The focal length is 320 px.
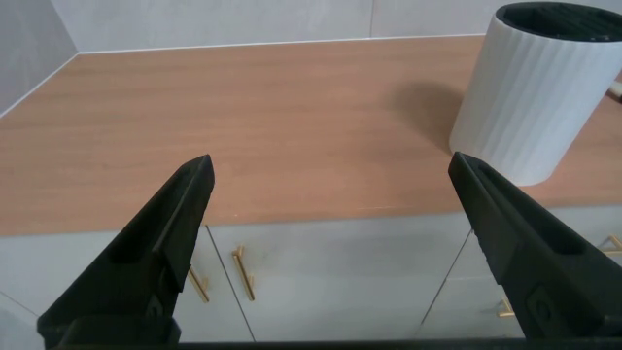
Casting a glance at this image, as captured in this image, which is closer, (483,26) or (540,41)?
(540,41)

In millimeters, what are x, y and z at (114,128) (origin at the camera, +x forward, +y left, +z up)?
(570, 353, 90)

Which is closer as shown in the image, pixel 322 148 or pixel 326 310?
pixel 322 148

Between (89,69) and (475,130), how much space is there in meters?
0.858

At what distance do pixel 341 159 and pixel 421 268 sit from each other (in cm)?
24.1

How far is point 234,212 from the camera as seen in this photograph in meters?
0.413

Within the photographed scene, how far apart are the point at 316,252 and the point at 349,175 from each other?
0.125 m

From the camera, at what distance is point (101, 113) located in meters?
0.611

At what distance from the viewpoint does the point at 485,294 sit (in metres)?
0.654

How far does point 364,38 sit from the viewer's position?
843mm

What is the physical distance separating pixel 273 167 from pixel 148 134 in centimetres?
24.9

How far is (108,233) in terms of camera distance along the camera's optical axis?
406mm

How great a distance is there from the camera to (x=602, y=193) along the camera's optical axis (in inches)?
16.38

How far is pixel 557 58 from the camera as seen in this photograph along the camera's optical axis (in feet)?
0.998

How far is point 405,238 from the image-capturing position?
0.458m

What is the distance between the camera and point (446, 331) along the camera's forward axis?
0.834 metres

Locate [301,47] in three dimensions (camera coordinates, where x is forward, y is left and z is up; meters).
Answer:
(0.810, 0.017, 0.337)

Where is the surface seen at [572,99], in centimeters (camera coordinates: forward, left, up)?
(32.5, -27.7, 8.2)

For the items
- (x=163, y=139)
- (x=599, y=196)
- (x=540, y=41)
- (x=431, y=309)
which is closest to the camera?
(x=540, y=41)

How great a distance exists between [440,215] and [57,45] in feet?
3.135

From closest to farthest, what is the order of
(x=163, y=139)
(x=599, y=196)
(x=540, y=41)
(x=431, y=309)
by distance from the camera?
1. (x=540, y=41)
2. (x=599, y=196)
3. (x=163, y=139)
4. (x=431, y=309)

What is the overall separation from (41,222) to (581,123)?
27.00 inches
